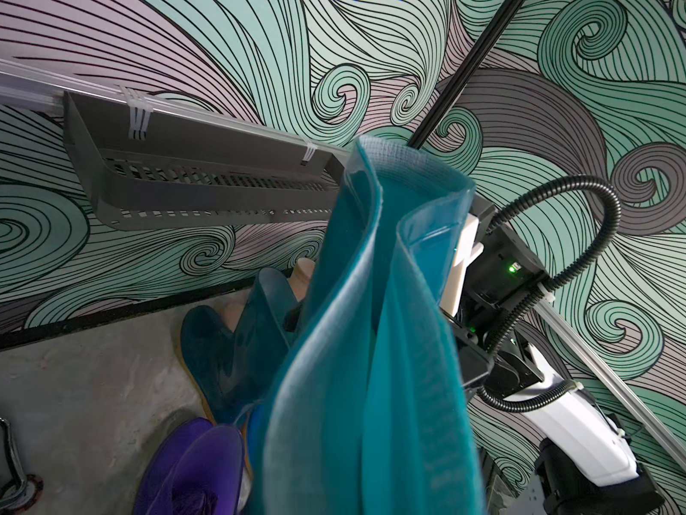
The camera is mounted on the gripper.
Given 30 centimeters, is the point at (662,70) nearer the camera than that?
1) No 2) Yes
1) No
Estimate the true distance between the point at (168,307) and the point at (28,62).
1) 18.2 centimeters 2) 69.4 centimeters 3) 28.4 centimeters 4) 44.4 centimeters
4) 44.4 centimeters
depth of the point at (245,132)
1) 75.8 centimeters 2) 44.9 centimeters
2) 44.9 centimeters
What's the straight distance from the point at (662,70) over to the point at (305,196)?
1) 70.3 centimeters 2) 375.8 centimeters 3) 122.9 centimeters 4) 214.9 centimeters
1) 70.3 centimeters
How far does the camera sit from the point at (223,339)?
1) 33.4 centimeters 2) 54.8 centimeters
2) 54.8 centimeters
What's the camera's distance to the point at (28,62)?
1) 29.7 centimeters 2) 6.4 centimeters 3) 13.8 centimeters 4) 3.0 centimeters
1) 29.7 centimeters
